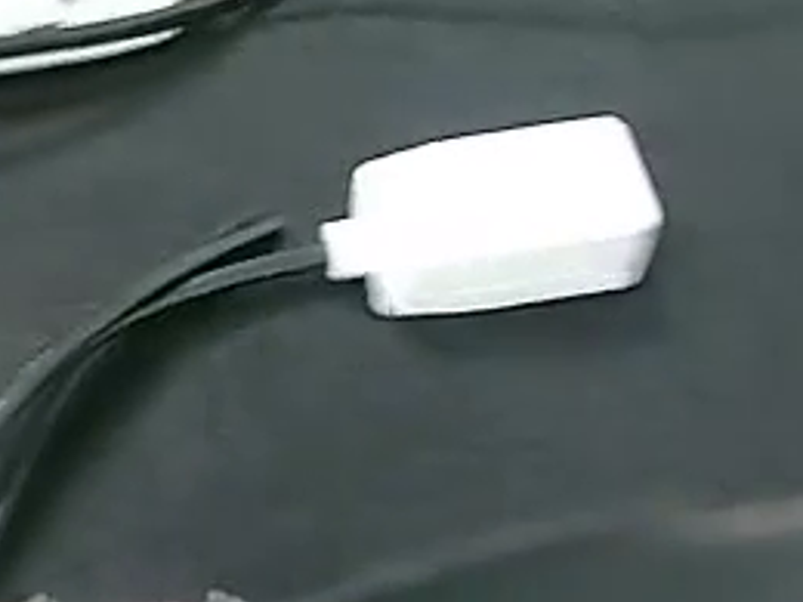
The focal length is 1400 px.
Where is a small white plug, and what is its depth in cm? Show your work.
Position in the image: (498, 220)
Opposite edges: (326, 245), (656, 195)
Apparent size = sqrt((656 - 326)**2 + (245 - 195)**2) = 334 px
Physical size ~ 5.9 cm
Distance = focal length * physical size / apparent size = 1400 * 5.9 / 334 = 24.7 cm
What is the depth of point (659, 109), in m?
0.295
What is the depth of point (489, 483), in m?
0.243
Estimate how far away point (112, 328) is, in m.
0.252
